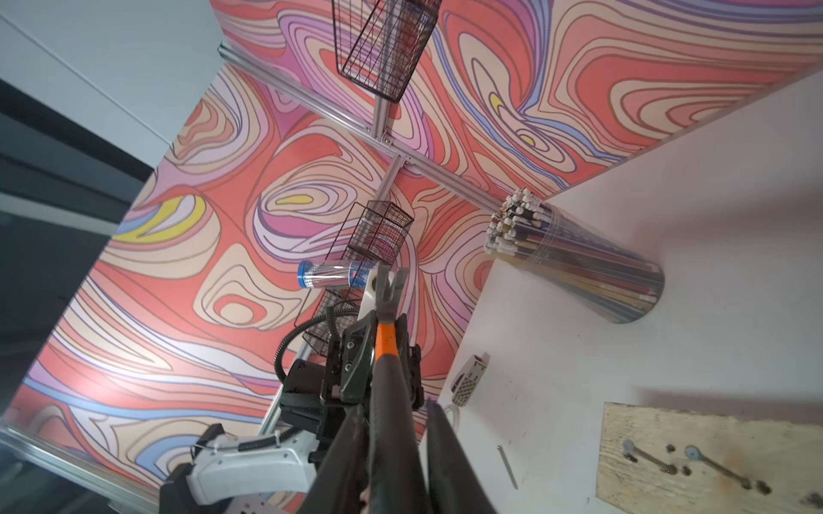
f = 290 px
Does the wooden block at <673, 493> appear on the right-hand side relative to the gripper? Yep.
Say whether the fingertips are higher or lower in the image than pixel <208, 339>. Lower.
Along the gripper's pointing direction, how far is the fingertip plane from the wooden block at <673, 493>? 5.7 centimetres.
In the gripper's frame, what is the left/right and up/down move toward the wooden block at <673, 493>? 20.3 centimetres to the right, 15.3 centimetres down.
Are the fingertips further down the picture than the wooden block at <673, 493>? Nope.
